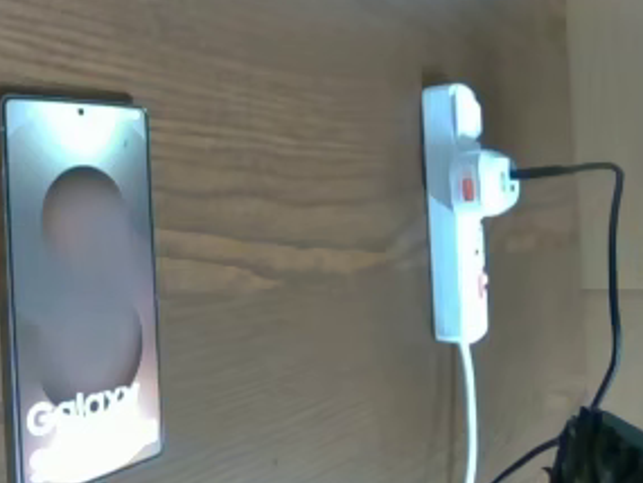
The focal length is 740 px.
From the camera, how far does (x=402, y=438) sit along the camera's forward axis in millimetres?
560

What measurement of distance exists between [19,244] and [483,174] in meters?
0.378

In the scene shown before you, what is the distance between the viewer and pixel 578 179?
977 mm

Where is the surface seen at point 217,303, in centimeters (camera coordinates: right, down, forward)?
(-5.6, 3.3, 38.7)

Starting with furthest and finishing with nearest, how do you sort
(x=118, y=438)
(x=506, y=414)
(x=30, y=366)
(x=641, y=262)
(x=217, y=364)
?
(x=641, y=262) > (x=506, y=414) > (x=217, y=364) > (x=118, y=438) > (x=30, y=366)

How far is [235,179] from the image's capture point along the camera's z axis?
401mm

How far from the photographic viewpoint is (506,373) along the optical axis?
745mm

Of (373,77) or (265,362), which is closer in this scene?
(265,362)

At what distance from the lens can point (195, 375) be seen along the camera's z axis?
1.218 ft

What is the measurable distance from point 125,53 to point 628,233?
772 millimetres

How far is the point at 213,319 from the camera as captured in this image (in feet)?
1.258

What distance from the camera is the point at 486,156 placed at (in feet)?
1.864

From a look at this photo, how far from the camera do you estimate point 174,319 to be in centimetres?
36.0

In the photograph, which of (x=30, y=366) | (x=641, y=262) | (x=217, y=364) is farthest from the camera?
(x=641, y=262)

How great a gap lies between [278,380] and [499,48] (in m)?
0.472

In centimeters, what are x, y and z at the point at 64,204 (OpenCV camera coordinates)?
(-10.6, -1.5, 29.2)

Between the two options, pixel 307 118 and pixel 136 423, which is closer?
pixel 136 423

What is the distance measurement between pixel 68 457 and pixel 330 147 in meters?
0.265

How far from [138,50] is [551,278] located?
2.119 ft

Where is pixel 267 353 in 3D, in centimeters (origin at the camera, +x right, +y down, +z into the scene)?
(-3.2, 6.3, 42.3)

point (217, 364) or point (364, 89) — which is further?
point (364, 89)

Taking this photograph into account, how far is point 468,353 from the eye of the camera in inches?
24.68

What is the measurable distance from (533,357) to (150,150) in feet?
1.921
